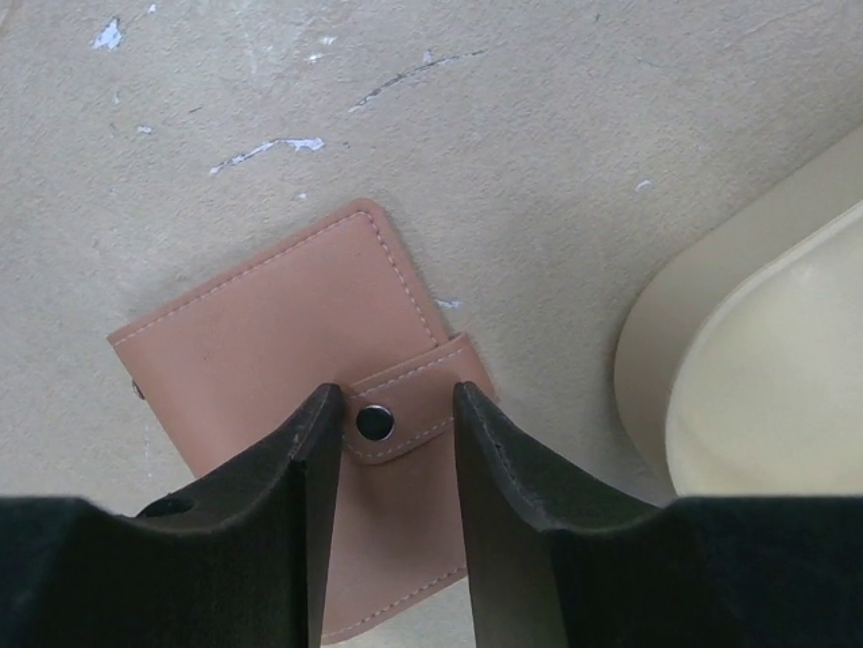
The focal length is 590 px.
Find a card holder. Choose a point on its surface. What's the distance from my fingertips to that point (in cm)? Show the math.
Where the fingertips would meet: at (395, 394), depth ≈ 15.0 cm
Card holder: at (317, 316), depth ≈ 15.1 cm
Forward = object depth − fingertip depth = 15.1 − 15.0 = 0.1 cm
Right of the fingertips ≈ -2.0 cm
Down from the fingertips ≈ -2.0 cm
Straight-line distance = √(forward² + right² + down²) = √(0.1² + (-2.0)² + (-2.0)²) = 2.8 cm
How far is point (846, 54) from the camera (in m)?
0.14
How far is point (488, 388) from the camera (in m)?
0.16
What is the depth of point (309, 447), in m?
0.10
